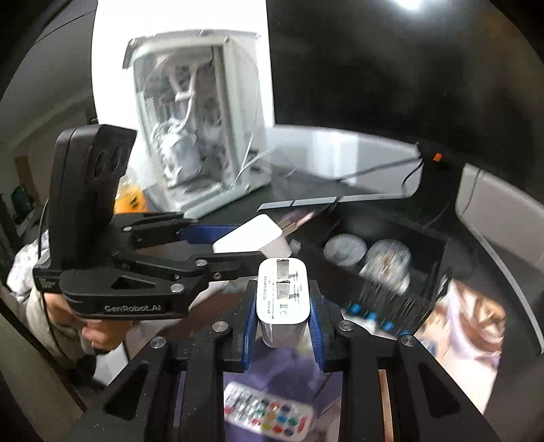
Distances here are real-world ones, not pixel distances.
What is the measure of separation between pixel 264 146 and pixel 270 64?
21.5 centimetres

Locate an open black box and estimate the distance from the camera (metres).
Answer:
(432, 244), 0.216 metres

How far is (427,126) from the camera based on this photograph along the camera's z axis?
186mm

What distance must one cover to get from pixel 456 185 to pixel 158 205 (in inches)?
28.19

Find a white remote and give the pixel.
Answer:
(268, 418)

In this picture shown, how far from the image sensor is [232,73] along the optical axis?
13.03 inches

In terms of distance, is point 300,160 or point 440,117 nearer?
point 440,117

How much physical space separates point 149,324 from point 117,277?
18.9 centimetres

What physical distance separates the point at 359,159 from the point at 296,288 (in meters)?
0.63

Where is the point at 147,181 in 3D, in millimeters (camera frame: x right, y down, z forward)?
(-569, -229, 729)

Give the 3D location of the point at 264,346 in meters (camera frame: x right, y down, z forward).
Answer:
(-0.019, 0.118, 0.199)

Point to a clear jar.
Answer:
[387,259]

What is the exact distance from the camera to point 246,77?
1.169 feet

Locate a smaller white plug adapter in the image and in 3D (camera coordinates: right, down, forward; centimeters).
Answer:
[282, 293], at (0.0, 2.9, 10.3)

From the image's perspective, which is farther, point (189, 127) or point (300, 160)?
point (300, 160)

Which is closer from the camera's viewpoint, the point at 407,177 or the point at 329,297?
the point at 329,297

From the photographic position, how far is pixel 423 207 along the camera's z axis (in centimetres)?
36.1

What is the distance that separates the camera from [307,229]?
0.848ft

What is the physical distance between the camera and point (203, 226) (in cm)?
16.8

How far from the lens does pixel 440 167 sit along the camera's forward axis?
0.29m

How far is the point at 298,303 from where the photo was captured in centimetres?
9.9

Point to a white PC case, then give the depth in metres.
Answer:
(200,129), 0.473 metres
